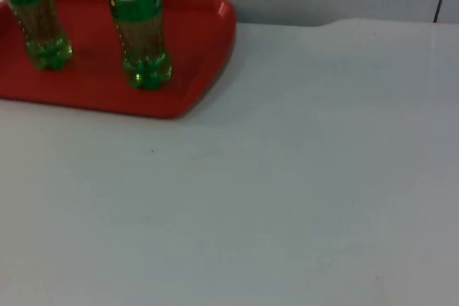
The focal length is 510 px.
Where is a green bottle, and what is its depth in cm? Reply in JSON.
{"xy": [137, 18], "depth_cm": 58.3}
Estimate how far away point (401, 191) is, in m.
0.504
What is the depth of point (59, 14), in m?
0.793
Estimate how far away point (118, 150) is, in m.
0.587
